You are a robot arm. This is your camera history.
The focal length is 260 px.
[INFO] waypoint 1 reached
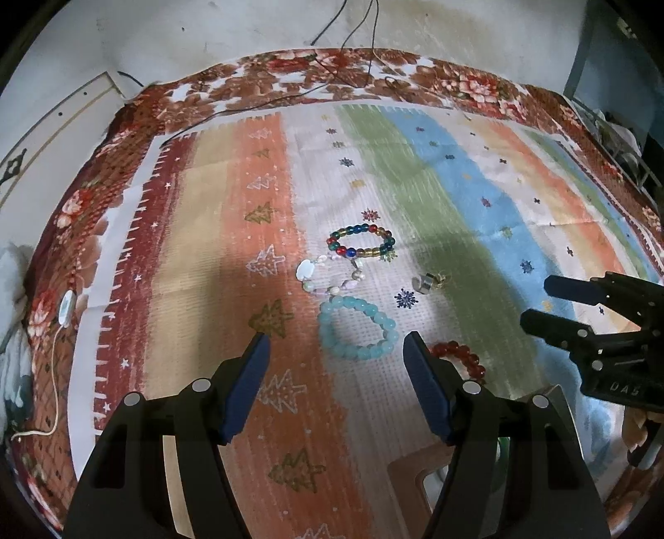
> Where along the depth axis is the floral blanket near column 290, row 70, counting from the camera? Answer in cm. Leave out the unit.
60
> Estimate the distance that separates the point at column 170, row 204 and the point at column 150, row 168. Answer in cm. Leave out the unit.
16
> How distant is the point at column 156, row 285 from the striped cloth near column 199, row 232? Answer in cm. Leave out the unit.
9
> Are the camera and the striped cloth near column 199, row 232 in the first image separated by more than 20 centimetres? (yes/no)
Yes
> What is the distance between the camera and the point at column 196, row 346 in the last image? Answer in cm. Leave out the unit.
21
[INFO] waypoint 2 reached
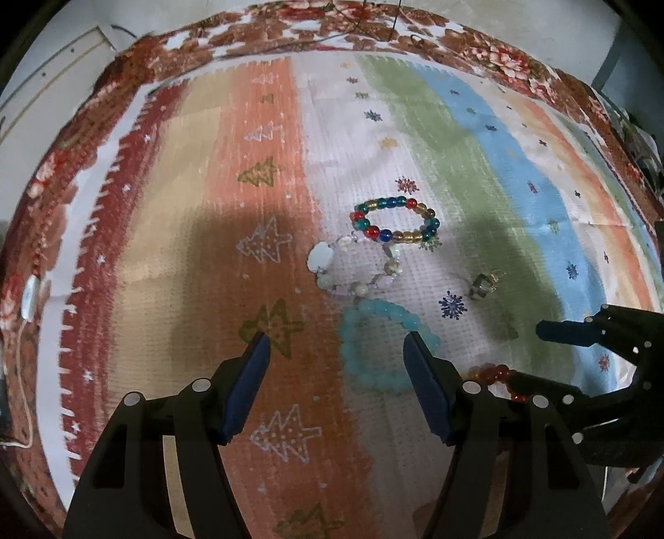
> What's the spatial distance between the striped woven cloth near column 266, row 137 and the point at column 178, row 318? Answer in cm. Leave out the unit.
19
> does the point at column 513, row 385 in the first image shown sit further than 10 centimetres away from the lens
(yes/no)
Yes
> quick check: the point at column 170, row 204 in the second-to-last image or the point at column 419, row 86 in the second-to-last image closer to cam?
point at column 170, row 204 in the second-to-last image
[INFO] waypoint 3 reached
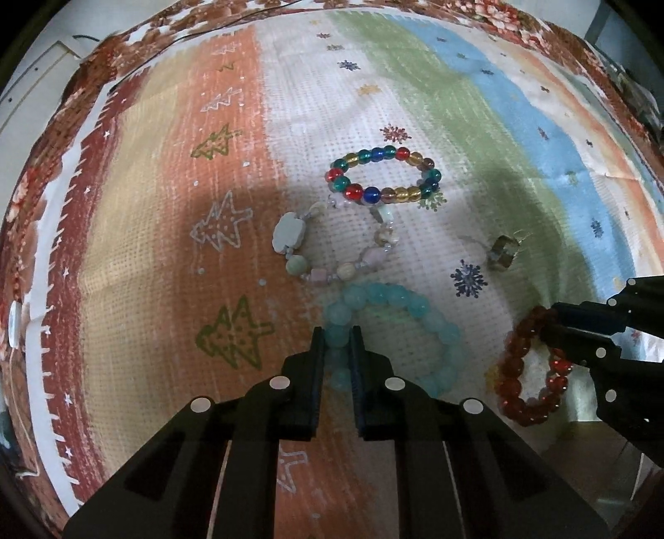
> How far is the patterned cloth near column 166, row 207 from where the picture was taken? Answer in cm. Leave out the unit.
14
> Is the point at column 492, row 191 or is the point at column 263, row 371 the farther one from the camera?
point at column 492, row 191
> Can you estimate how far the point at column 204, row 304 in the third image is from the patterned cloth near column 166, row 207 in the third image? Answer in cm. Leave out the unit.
8
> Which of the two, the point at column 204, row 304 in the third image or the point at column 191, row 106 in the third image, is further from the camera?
point at column 191, row 106 in the third image
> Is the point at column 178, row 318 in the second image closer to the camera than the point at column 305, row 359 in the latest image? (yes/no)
No
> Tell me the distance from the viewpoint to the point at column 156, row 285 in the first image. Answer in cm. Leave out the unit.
24
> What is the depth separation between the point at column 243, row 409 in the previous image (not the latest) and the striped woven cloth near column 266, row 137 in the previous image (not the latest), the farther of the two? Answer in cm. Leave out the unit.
15
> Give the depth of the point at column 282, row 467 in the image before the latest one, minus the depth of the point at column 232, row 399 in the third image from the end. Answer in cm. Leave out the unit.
5
